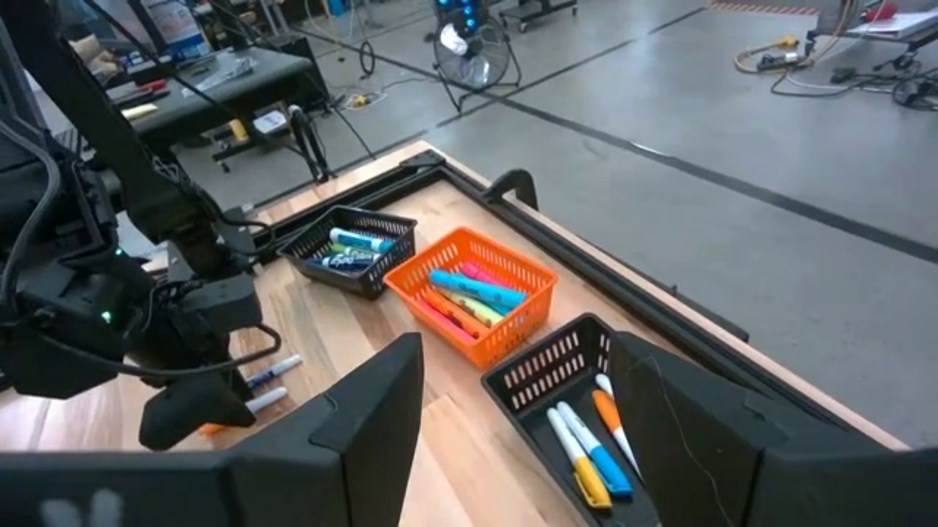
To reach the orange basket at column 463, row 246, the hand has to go left.
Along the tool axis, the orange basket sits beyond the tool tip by 16.6 inches.
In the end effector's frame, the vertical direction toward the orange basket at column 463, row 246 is down.
